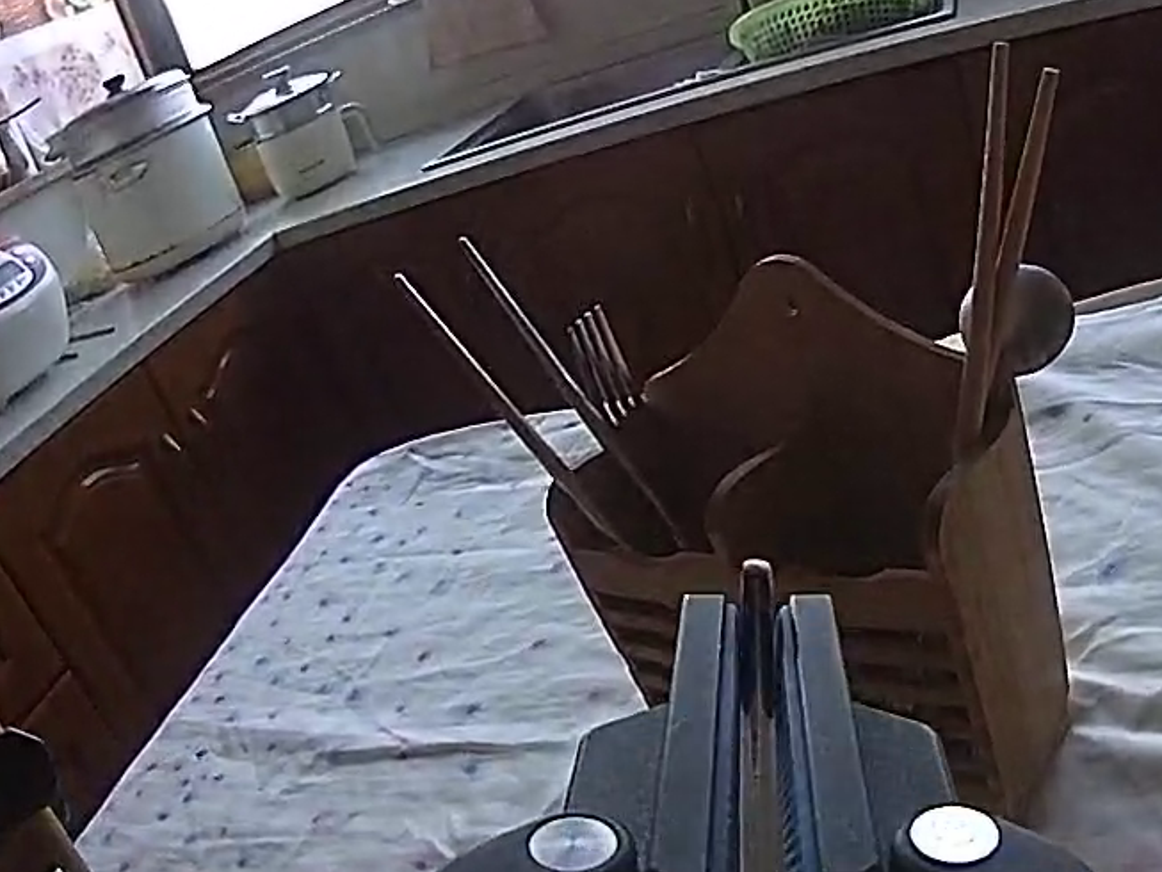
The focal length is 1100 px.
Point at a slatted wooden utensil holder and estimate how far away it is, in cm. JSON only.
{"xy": [812, 401], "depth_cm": 35.9}
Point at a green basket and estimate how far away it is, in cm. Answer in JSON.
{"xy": [881, 0], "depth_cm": 152.3}
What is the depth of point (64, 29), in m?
2.172
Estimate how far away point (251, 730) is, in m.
0.522
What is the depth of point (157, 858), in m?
0.439
